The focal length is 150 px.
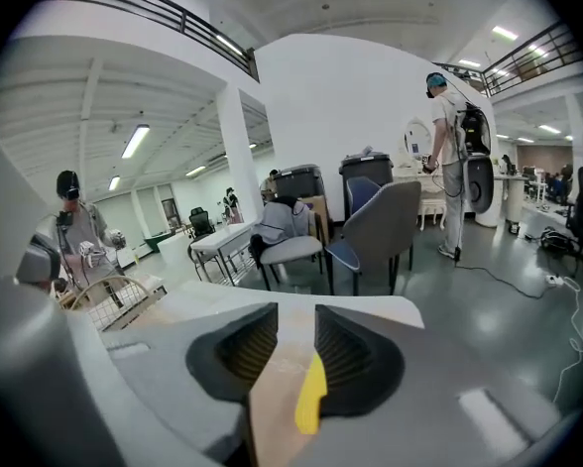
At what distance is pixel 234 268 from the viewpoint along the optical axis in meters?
1.682

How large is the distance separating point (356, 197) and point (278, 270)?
1.108 metres

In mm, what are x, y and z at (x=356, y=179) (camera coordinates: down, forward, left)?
(-477, 1219, -578)

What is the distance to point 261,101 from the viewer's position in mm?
1970

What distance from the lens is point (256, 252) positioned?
99.9 cm

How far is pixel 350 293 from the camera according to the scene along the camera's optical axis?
108.6 cm

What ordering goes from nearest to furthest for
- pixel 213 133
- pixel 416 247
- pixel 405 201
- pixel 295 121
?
pixel 405 201, pixel 416 247, pixel 295 121, pixel 213 133

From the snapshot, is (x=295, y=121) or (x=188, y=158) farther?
(x=188, y=158)

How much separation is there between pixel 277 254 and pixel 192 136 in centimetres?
378.3

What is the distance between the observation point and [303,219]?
119.0 cm

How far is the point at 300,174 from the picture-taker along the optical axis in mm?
1653

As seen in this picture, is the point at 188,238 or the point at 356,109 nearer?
the point at 356,109

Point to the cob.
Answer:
(311, 391)

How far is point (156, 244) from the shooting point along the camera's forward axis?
3.977 meters

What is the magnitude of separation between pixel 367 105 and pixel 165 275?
15.356 feet

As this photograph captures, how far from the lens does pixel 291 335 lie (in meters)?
0.229

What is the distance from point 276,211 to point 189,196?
5.703 meters

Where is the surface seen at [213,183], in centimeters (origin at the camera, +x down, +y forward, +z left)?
(-189.4, 516.5, 298.1)
